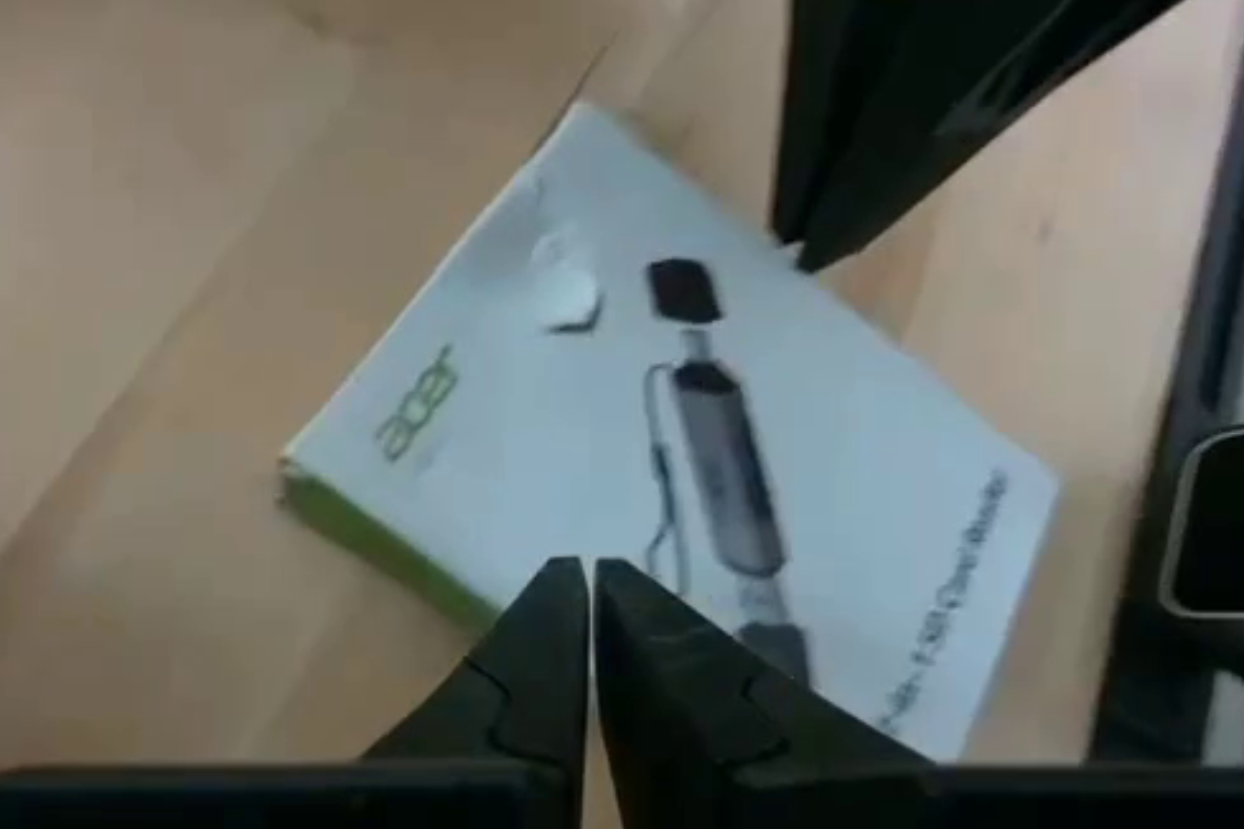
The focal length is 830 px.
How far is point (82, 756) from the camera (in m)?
0.12
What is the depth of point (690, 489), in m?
0.14
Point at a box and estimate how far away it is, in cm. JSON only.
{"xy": [624, 395], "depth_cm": 13.9}
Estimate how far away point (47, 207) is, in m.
0.13
